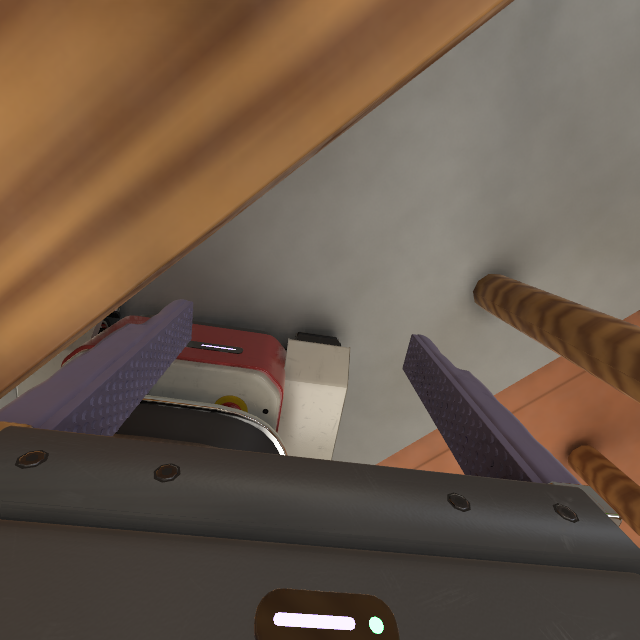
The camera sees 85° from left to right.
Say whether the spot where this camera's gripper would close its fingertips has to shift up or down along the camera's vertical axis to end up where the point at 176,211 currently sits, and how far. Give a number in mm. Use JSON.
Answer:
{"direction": "up", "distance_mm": 65}

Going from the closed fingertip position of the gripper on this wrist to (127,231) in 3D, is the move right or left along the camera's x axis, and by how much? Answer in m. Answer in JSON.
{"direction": "left", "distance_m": 0.089}

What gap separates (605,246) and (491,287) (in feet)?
0.798

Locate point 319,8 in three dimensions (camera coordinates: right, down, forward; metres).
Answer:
(0.000, -0.137, 0.152)

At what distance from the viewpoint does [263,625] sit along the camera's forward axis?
0.144 ft

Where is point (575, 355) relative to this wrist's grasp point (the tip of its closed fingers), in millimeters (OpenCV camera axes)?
(311, 32, 201)

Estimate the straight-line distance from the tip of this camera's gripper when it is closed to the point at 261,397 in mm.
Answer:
295

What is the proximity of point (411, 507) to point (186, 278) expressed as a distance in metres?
0.619

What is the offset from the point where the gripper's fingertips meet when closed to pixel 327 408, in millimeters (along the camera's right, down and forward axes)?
(22, 134, 355)

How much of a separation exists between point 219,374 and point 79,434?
1.326 ft

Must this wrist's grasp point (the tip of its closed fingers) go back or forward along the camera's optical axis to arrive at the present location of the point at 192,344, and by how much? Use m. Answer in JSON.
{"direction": "forward", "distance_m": 0.298}

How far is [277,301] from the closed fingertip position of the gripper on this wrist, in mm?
441

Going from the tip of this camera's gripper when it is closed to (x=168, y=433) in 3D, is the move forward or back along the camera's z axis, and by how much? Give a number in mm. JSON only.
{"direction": "forward", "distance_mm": 199}

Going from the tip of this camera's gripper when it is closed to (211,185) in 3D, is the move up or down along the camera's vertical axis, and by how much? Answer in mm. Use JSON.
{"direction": "up", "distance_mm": 77}

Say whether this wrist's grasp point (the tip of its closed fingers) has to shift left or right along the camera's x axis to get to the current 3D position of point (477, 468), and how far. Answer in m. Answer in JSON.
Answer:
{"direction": "right", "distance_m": 0.067}

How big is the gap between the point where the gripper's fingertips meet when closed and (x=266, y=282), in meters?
0.437

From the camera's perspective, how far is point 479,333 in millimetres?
680

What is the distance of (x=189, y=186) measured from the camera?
17.3 cm

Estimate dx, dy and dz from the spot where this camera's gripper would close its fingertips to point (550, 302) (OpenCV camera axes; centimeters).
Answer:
(32.4, -3.4, 26.5)

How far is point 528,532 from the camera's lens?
6.7 cm
